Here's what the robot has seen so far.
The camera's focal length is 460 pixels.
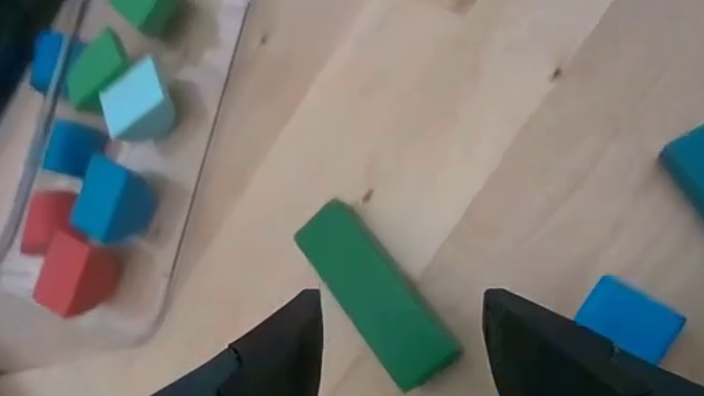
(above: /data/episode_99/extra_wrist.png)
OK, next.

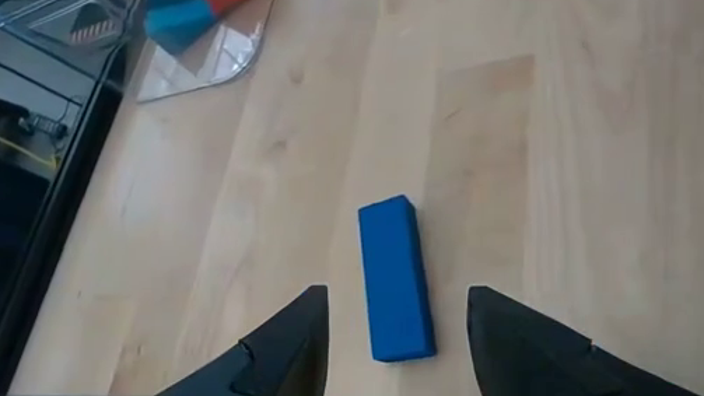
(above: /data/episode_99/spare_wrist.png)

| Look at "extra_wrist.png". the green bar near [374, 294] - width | 2.7 cm. |
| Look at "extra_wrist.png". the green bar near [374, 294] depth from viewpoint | 17.0 cm. |
